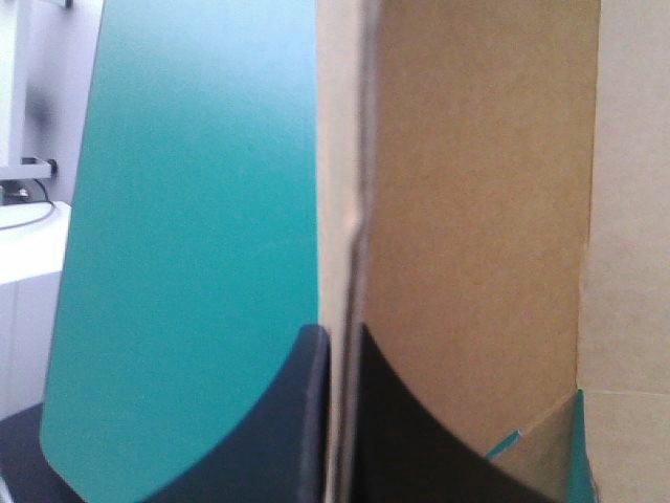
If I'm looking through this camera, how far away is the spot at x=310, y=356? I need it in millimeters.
The depth is 98 millimeters.
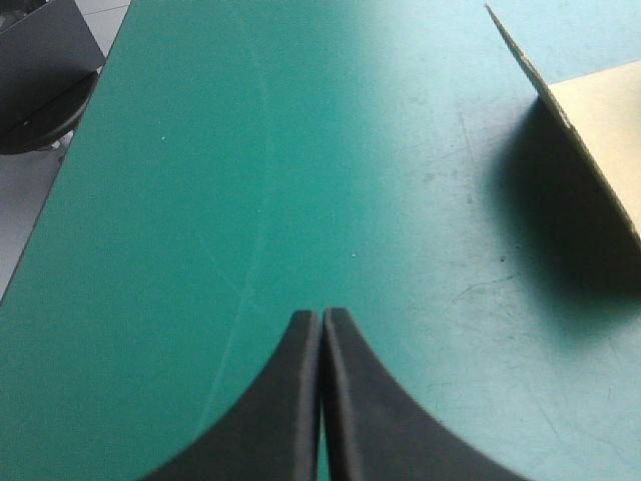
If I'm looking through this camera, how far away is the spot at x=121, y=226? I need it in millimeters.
The depth is 360 millimeters.
